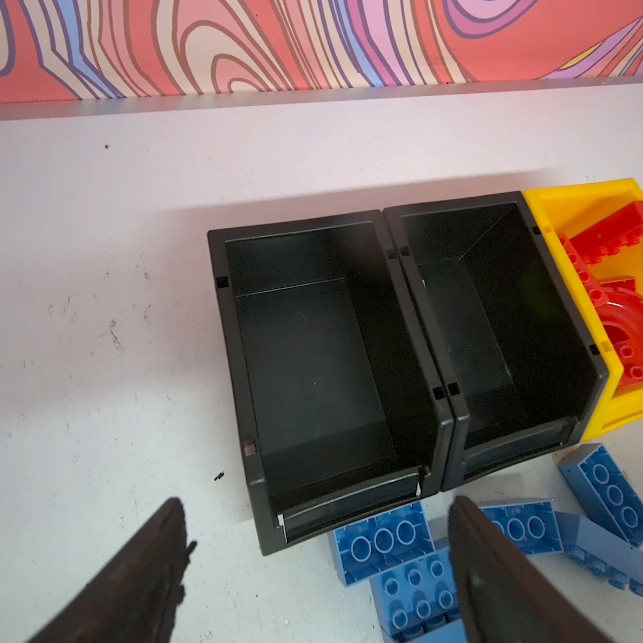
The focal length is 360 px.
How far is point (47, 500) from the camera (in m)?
0.229
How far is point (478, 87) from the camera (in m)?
0.467
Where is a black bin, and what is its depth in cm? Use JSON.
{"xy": [344, 420], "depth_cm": 27.6}
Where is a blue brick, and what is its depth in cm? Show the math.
Location: (595, 547)
Endpoints: (594, 574), (617, 536)
Size in the image = √((617 − 594)² + (574 − 536)²) = 44 px
Physical size ≈ 2.9 cm
Distance = focal length × physical size / size in the image = 360 × 2.9 / 44 = 23.7 cm
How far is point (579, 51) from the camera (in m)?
0.483
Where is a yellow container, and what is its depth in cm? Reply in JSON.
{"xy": [566, 208], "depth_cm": 31.1}
